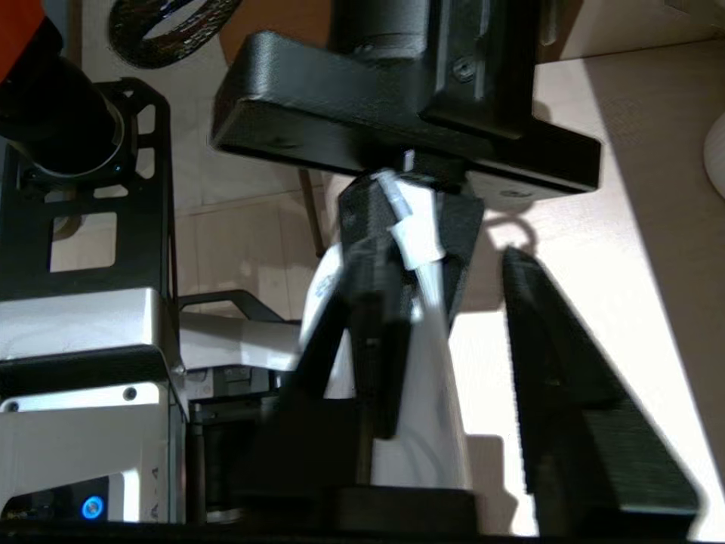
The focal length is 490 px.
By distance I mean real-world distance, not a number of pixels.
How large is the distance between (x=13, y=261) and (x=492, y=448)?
1.492 ft

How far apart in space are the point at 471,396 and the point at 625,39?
292 millimetres

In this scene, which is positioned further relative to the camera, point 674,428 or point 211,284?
point 211,284

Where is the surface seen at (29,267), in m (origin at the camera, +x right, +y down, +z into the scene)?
(-0.306, -0.004, 0.471)

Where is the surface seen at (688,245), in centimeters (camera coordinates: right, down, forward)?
(22.6, -1.8, 31.6)

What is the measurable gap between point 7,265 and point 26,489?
11.08 inches

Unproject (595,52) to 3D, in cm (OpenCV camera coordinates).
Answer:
(18.2, -17.1, 36.2)

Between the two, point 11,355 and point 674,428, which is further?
point 11,355

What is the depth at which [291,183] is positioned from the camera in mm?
1258

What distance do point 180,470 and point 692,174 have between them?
495 millimetres

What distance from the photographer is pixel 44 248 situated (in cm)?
48.0

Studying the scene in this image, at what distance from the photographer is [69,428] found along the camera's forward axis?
1.008ft

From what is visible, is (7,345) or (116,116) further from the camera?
(116,116)

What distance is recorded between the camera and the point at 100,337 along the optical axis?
44.5 centimetres

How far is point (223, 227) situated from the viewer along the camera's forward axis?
1.250 metres

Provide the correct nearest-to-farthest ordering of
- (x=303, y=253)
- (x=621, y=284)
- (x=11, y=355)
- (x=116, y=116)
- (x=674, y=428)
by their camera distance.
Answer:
(x=674, y=428) < (x=621, y=284) < (x=11, y=355) < (x=116, y=116) < (x=303, y=253)

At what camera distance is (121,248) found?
0.477m

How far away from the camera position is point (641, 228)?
323 mm

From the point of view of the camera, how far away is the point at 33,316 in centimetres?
45.2

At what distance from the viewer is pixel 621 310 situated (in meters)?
0.309

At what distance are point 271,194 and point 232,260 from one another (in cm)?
19.3

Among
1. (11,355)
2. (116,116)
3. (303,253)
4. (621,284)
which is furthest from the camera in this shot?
(303,253)

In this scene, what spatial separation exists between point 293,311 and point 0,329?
722 millimetres
